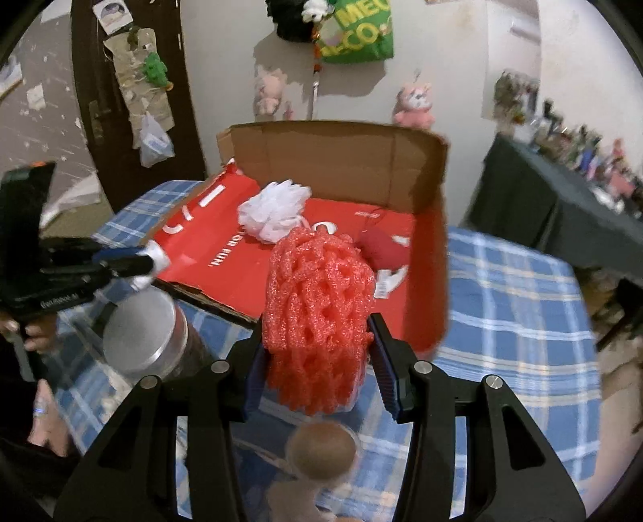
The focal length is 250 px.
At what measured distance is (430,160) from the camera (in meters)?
0.308

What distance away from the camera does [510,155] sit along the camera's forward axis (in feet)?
2.339

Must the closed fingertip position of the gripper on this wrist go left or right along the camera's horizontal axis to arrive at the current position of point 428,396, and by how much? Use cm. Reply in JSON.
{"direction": "right", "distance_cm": 3.1}

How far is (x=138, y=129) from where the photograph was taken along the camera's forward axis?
977 mm

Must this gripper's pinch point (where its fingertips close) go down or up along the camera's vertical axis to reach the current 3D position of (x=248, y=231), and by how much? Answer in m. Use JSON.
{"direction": "up", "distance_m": 0.070}

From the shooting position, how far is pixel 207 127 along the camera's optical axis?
56.37 inches

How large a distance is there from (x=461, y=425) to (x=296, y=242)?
20.9 centimetres

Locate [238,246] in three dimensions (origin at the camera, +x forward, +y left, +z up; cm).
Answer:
(34.0, 11.5, 1.4)

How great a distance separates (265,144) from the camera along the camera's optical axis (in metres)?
0.384

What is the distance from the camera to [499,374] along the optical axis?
0.179 metres

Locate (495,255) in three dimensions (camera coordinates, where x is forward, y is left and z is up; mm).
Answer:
(302, -262, 0)

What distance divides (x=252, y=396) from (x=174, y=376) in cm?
6.5

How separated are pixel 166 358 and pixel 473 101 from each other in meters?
1.316

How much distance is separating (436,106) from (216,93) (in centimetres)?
129.4

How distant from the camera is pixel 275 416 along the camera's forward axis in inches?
6.99

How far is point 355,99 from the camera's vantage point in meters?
1.043

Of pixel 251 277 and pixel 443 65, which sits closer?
pixel 251 277

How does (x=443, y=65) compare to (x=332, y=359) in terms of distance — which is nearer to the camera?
(x=332, y=359)

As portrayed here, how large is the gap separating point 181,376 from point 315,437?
0.079 meters

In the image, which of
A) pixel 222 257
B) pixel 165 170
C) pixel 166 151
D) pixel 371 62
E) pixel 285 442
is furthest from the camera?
pixel 165 170

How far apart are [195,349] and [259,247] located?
22.1 cm

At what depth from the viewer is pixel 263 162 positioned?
40.9 cm

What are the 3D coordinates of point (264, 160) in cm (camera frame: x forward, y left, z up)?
(40.5, 9.6, 16.9)

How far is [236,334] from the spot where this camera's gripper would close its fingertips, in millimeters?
137

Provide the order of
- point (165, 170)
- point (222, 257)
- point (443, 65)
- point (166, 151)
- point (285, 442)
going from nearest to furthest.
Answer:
point (285, 442), point (222, 257), point (443, 65), point (166, 151), point (165, 170)

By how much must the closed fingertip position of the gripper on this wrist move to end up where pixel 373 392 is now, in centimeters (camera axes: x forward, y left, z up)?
(6.0, -4.6, -8.2)
